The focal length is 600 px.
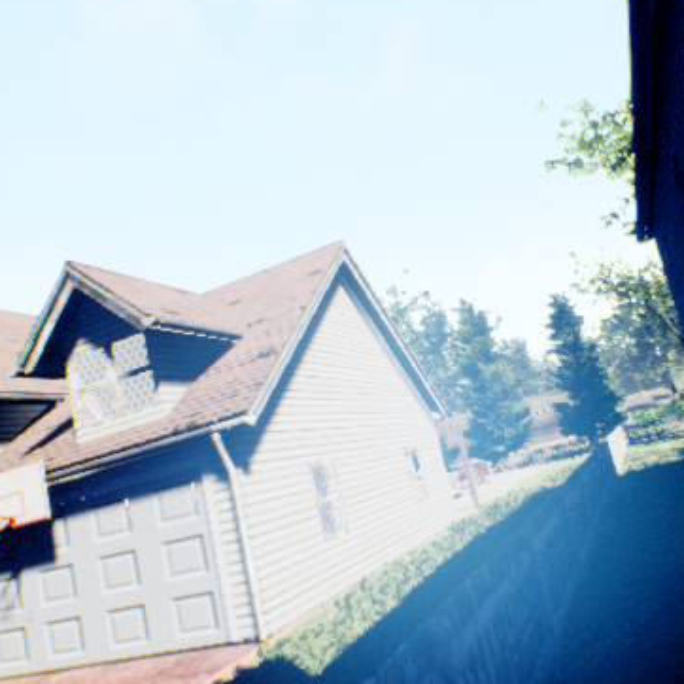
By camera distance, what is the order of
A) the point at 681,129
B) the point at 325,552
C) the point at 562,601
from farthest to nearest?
the point at 325,552
the point at 681,129
the point at 562,601

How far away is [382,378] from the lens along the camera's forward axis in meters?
16.4

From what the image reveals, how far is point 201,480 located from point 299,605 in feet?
8.82

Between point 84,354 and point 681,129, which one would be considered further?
point 84,354

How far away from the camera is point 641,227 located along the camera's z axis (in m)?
15.6

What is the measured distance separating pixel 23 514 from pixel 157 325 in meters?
4.26

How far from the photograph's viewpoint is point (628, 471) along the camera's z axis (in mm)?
20502

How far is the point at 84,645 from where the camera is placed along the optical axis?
1122cm

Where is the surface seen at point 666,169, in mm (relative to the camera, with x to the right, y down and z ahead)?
(6075, -3214, 10781)

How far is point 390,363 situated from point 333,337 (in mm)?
3229

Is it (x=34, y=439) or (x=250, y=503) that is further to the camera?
(x=34, y=439)

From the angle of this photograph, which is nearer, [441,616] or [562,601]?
[441,616]

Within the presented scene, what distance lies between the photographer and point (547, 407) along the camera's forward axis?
6339 cm

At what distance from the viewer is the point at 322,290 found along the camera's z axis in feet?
45.1

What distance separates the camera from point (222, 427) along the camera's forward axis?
975 cm

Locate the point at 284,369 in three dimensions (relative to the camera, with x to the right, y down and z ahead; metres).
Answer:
(-1.07, 0.58, 12.12)

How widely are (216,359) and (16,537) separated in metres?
5.02

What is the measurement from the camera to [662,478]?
1593 centimetres

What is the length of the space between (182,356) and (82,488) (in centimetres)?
295

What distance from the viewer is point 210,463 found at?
10309mm

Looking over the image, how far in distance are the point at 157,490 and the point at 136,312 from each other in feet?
10.1

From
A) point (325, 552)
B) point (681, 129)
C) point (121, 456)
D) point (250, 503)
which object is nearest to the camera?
point (681, 129)

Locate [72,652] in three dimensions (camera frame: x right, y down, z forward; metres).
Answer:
(-4.76, 5.63, 11.33)
